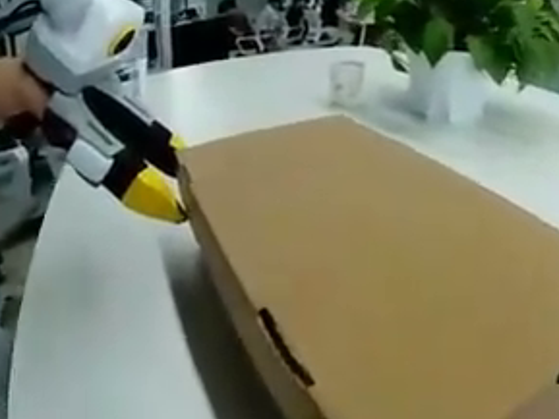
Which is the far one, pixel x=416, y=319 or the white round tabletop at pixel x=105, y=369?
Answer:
the white round tabletop at pixel x=105, y=369
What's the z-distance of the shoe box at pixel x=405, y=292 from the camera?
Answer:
13.7 centimetres
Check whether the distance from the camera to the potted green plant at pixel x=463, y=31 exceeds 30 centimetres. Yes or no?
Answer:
yes
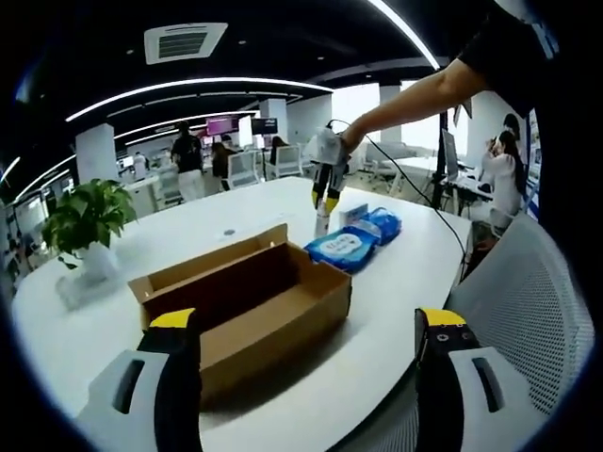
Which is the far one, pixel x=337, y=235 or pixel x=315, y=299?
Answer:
pixel x=337, y=235
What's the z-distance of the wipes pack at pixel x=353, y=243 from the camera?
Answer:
45.6 centimetres
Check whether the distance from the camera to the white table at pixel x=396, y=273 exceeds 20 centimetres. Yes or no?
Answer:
yes
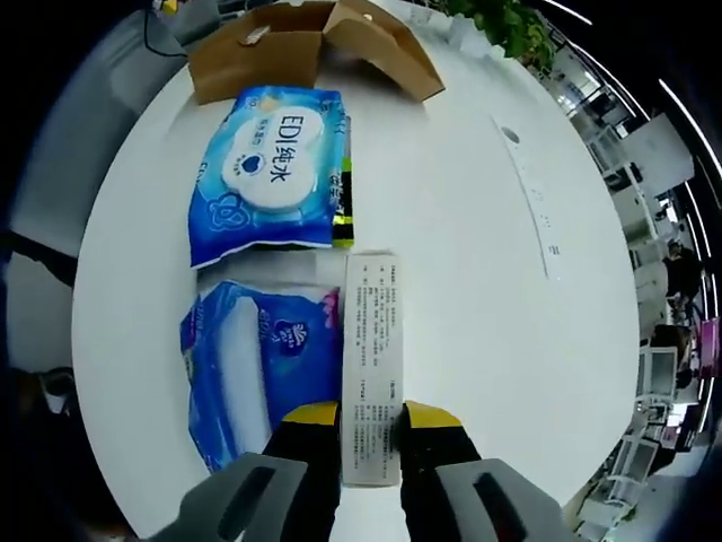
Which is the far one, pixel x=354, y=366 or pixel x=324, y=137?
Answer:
pixel x=324, y=137
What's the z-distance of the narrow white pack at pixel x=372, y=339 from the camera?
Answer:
10.8 centimetres
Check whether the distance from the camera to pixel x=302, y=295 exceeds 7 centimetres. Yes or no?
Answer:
yes
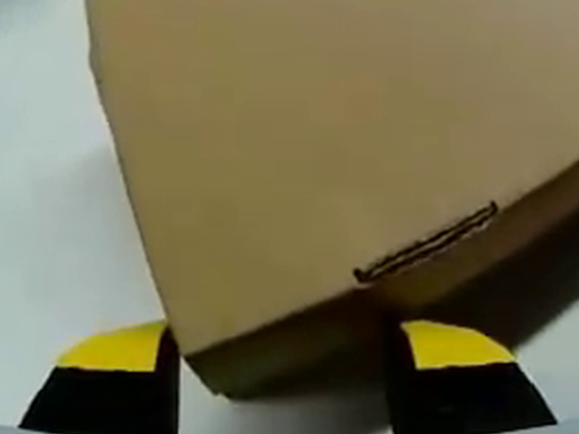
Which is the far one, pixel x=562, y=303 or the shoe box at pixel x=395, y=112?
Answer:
pixel x=562, y=303
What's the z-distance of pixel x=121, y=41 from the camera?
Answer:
14.1 centimetres
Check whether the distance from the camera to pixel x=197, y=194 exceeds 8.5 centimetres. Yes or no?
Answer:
yes
